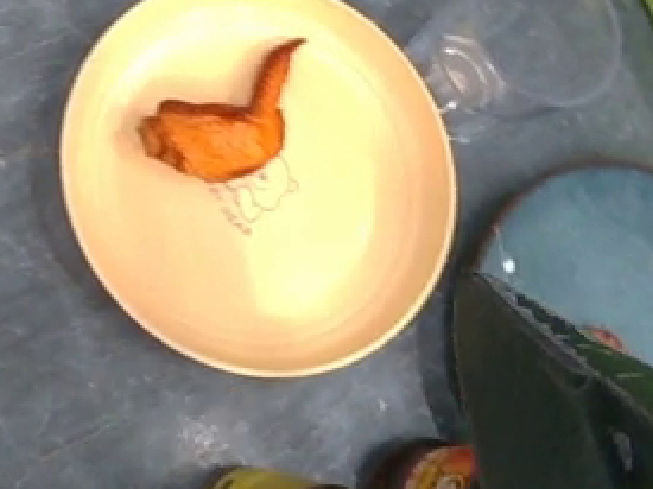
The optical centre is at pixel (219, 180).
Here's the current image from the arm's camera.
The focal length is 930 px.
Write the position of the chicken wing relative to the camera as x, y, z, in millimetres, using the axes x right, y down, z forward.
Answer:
(-5, -18, 440)
